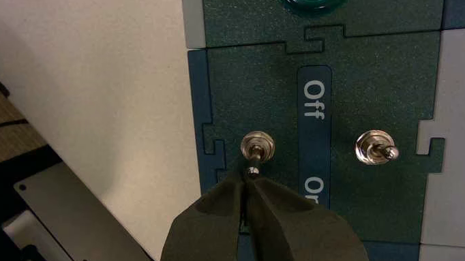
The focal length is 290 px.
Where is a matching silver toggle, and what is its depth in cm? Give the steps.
Pixel: (376, 147)
Endpoints: (368, 131), (381, 163)
Size in pixels = √((381 - 368)² + (163 - 131)²) = 35 px
True size ≈ 1.6 cm
Depth = focal length × true size / size in pixels = 290 × 1.6 / 35 = 13.3 cm
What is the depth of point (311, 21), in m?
0.13
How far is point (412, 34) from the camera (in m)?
0.12
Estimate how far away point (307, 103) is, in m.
0.14
